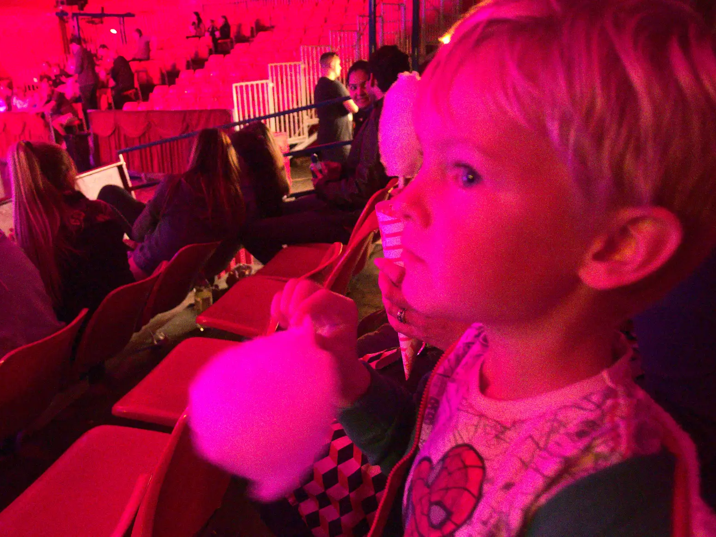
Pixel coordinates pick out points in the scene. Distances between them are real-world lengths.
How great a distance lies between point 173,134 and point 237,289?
581 centimetres

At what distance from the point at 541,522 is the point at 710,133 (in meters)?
0.33

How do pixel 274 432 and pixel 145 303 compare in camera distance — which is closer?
pixel 274 432

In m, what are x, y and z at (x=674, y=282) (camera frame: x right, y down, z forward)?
(0.27, 0.01, 0.41)

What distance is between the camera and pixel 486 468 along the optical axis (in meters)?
0.47

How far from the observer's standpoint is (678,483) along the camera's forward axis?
0.40 metres

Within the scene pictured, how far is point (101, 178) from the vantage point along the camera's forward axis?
11.2 feet

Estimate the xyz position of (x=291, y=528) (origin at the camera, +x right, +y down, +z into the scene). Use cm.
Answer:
(-15, 60, 110)

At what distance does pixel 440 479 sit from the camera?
51 centimetres

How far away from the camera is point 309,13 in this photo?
10.1 meters

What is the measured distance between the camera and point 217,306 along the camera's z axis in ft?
7.19

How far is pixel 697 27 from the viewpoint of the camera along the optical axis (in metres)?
0.36

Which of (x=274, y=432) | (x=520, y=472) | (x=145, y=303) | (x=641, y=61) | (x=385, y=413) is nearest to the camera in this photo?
(x=641, y=61)

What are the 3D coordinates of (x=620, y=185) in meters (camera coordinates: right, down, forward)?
(0.19, -0.06, 0.35)

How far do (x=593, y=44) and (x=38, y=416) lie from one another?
7.46ft

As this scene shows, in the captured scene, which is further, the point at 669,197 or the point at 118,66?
the point at 118,66

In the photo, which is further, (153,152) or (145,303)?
(153,152)

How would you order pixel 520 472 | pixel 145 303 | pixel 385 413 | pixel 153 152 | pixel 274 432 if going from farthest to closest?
1. pixel 153 152
2. pixel 145 303
3. pixel 385 413
4. pixel 274 432
5. pixel 520 472

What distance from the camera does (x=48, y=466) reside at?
1889mm

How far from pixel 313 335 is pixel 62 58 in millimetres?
17025

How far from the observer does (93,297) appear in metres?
2.23

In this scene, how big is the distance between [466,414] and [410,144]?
0.50 metres

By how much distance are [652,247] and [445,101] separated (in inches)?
7.8
